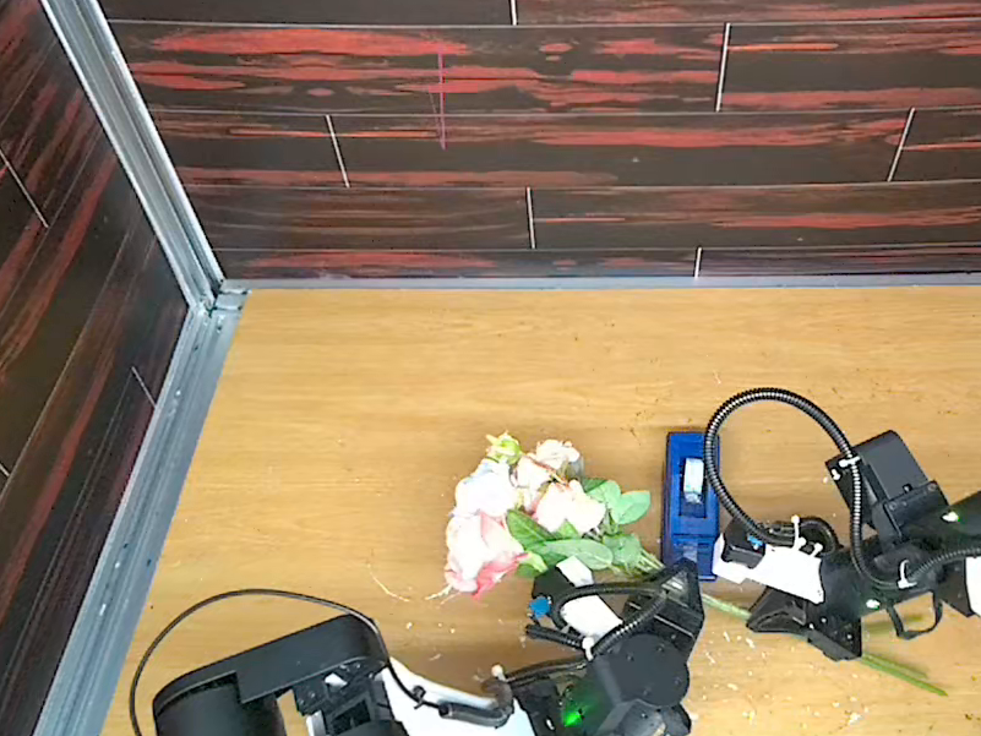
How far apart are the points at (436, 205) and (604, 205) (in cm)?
21.5
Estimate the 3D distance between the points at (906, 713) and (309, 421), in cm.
73.2
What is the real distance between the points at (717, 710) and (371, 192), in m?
0.729
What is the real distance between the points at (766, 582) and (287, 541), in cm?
53.8
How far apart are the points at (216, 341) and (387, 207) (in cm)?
29.4
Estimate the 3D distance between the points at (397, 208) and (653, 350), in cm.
37.3
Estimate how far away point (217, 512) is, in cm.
100.7
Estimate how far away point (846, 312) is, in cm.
118.4
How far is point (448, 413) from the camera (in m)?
1.094
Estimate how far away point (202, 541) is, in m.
0.983
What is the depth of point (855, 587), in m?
0.724
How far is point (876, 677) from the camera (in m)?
0.886
